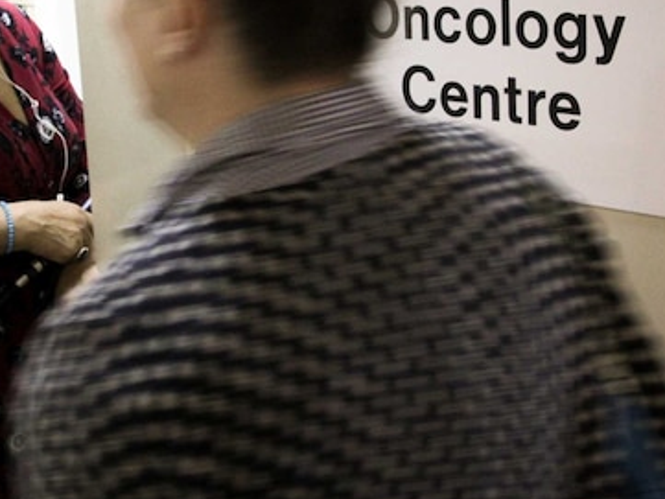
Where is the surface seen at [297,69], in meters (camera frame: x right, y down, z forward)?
(-0.02, -0.11, 0.80)

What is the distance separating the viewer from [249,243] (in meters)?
0.74

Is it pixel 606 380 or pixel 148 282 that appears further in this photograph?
pixel 606 380

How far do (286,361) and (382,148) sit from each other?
15 cm

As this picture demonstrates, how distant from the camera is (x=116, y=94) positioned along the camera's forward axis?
1.99 m

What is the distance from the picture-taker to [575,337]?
87cm

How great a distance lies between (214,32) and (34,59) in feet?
4.05

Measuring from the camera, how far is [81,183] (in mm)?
2011

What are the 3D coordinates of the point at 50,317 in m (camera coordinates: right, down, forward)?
(-0.19, 0.05, 0.83)

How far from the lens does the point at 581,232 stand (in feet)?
2.95

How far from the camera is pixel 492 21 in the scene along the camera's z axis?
1.62 meters

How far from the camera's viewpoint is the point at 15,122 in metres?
1.87

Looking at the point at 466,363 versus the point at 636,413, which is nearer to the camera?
the point at 466,363

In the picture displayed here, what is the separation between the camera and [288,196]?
75 centimetres

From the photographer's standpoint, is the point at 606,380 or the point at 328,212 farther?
the point at 606,380

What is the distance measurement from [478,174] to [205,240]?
0.19 m

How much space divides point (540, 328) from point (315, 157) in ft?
0.62

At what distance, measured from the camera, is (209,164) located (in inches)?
30.6

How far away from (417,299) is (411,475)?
0.10 m

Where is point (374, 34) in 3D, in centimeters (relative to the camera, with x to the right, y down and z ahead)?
(3, -14, 85)

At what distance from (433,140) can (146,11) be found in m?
0.21
